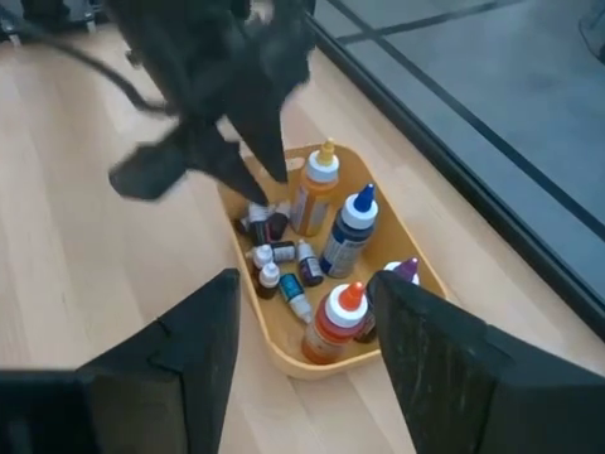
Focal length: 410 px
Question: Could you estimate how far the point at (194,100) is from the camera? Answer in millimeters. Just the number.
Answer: 253

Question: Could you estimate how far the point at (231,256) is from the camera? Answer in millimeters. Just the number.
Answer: 406

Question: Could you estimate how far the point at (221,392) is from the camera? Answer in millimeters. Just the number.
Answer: 88

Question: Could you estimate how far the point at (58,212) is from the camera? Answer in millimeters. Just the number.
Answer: 402

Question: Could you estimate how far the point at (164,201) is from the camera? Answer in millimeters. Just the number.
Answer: 431

